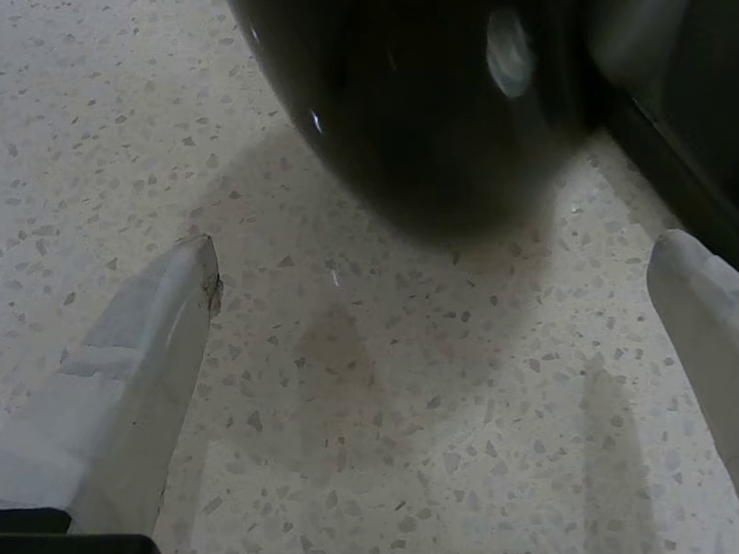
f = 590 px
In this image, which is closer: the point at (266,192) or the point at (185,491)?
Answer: point at (185,491)
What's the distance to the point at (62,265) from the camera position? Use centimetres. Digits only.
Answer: 17.5
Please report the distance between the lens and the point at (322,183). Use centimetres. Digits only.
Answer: 18.1
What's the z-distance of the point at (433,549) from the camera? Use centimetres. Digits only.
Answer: 13.8
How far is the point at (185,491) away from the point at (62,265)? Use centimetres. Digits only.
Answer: 7.7
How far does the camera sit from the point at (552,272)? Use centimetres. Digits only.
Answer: 16.5
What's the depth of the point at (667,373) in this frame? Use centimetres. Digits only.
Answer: 15.1
